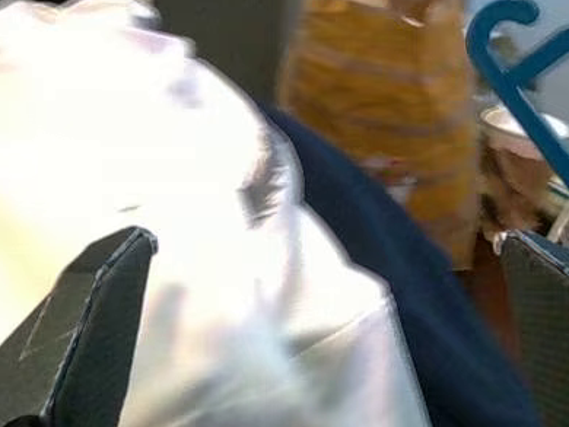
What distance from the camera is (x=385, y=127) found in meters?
0.489

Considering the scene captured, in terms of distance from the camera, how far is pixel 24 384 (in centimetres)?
7.2

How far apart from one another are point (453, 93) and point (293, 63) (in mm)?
135

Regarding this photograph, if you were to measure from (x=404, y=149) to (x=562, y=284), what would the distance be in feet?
1.377

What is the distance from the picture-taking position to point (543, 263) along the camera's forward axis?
3.88 inches

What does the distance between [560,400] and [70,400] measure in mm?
68

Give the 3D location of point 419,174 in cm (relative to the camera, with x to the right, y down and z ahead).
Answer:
(11.8, -3.5, 51.9)

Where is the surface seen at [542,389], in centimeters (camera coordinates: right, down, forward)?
(4.1, 2.8, 9.6)

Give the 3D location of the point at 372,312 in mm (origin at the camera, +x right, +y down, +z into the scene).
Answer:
(29, 32, 196)

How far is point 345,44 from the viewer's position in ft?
1.489

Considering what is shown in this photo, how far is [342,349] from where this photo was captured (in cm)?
18.3

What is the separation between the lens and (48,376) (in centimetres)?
7.3

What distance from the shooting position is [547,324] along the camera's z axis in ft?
0.312

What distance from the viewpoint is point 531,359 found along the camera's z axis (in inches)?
3.95

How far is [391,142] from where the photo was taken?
497 millimetres
